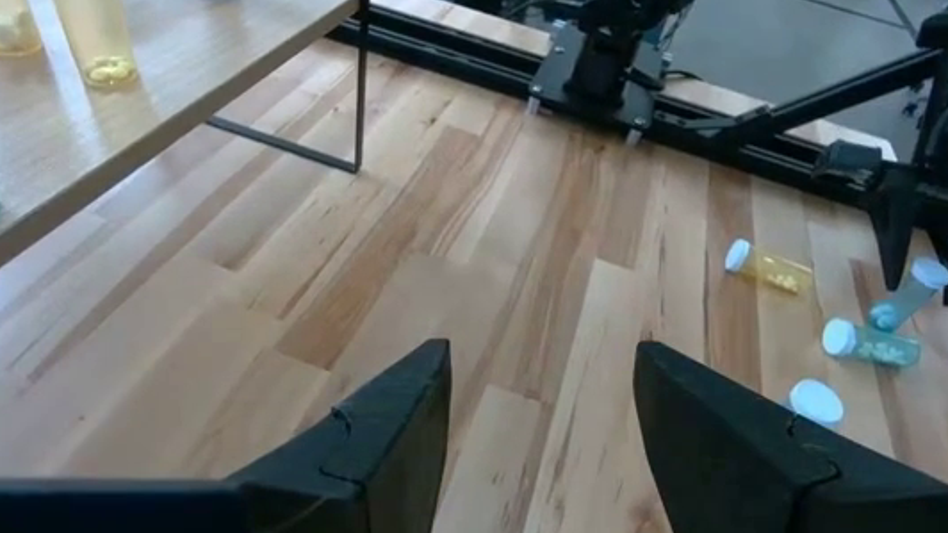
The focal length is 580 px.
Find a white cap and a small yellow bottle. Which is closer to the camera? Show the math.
White cap: at (815, 403), depth ≈ 30.9 cm
Small yellow bottle: at (776, 271), depth ≈ 46.5 cm
Comparison: 30.9 < 46.5
Closer to the camera: white cap
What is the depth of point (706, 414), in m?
0.078
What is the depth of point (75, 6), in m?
0.226
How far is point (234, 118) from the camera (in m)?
0.492
